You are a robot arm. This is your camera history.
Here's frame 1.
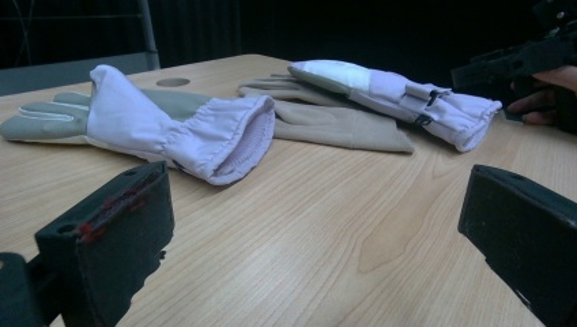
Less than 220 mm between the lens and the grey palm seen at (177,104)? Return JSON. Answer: {"estimate": false}
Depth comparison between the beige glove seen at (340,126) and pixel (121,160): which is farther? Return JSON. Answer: {"estimate": "beige glove seen at (340,126)"}
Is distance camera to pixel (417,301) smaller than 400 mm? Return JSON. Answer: {"estimate": true}
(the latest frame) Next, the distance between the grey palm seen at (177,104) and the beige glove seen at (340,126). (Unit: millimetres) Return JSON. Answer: {"estimate_mm": 175}
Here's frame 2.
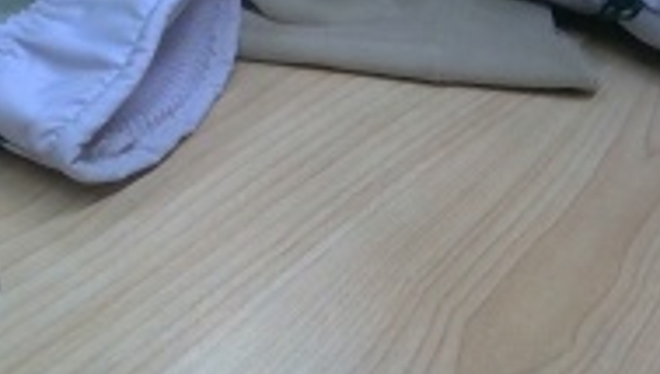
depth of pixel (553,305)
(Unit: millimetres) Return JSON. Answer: {"estimate_mm": 193}
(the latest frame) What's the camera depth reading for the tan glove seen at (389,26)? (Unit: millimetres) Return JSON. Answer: {"estimate_mm": 332}
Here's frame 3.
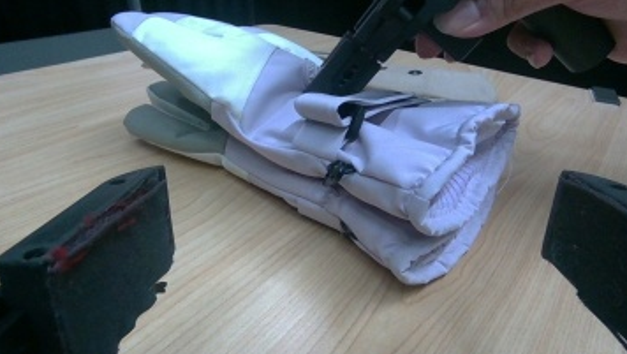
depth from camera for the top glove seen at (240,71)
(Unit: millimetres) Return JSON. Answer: {"estimate_mm": 209}
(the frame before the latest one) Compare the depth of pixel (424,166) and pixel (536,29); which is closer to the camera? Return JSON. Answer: {"estimate": "pixel (424,166)"}
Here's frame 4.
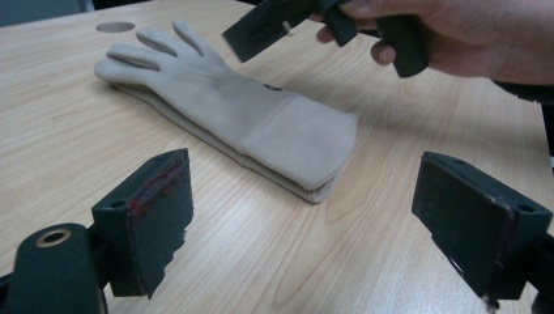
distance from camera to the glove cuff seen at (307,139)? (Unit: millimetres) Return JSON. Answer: {"estimate_mm": 197}
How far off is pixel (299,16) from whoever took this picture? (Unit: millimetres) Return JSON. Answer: {"estimate_mm": 176}
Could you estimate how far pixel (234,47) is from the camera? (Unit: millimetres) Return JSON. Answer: {"estimate_mm": 193}
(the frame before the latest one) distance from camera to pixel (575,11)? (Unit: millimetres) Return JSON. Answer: {"estimate_mm": 175}
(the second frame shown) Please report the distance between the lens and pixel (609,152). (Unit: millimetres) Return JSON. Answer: {"estimate_mm": 254}
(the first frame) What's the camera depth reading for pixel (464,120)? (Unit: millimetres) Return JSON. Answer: {"estimate_mm": 283}
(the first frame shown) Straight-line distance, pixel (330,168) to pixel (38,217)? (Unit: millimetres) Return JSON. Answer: {"estimate_mm": 209}
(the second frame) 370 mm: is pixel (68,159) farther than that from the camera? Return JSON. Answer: {"estimate": false}
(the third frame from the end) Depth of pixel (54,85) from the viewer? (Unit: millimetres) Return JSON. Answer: {"estimate_mm": 216}
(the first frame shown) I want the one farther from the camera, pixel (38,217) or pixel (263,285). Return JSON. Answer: {"estimate": "pixel (38,217)"}
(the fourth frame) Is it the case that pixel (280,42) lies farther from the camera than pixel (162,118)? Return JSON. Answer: {"estimate": true}
